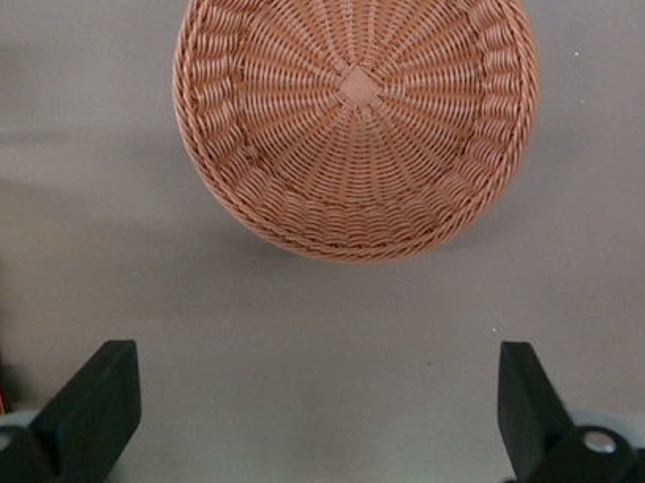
> How far does the basket at [354, 78] sit from the gripper fingertips? In centimetres, please. Tell me briefly.
About 39.0 centimeters straight-line.
